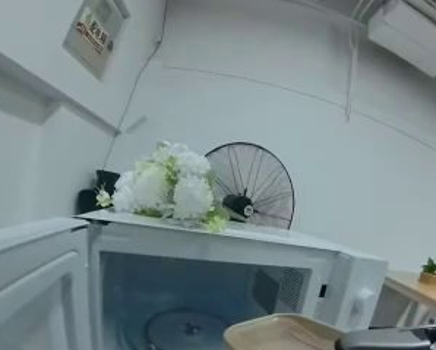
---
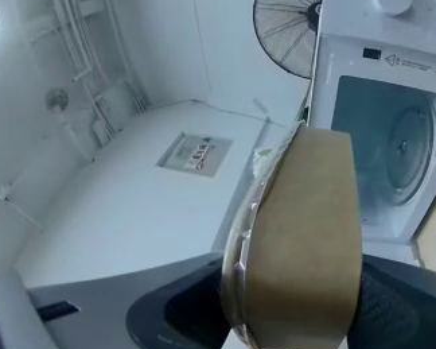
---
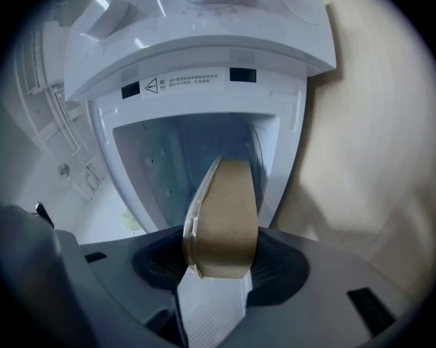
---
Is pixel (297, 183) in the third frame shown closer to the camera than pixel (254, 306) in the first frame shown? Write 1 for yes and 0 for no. 1
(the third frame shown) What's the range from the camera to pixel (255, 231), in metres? 0.07 m
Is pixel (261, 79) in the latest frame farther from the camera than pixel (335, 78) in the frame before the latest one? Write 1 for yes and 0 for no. 0
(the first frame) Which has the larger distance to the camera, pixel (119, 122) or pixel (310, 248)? Pixel (119, 122)
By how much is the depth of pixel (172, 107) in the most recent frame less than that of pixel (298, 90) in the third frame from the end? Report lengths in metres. 1.85 m
